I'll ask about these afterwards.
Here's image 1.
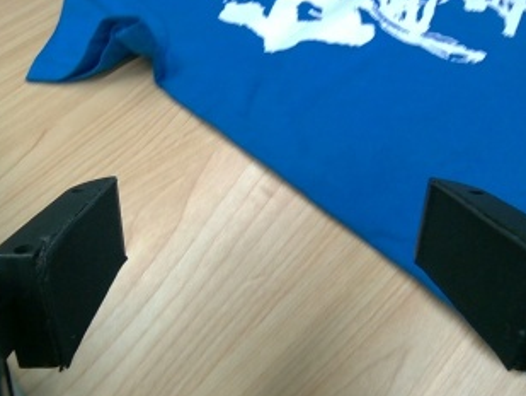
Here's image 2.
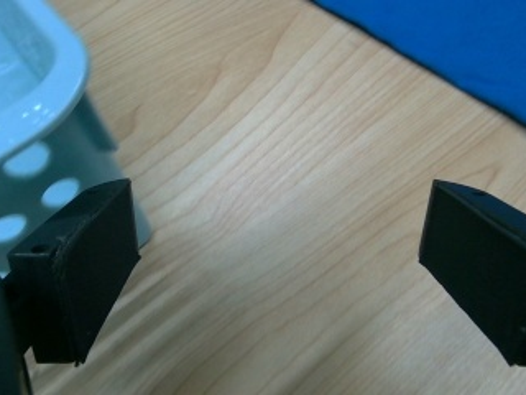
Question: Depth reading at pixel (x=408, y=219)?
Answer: 14.2 cm.

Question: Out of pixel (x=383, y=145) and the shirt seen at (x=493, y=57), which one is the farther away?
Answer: The shirt seen at (x=493, y=57).

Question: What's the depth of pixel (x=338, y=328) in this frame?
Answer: 12.3 cm.

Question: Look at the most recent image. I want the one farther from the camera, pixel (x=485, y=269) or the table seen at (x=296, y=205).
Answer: The table seen at (x=296, y=205).

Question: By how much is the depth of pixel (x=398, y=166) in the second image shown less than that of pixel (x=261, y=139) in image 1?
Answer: 6.0 cm.

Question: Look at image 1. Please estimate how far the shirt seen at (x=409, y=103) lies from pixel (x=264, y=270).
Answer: 13.2 cm.

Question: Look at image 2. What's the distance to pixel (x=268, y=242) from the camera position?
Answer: 13.9 cm.

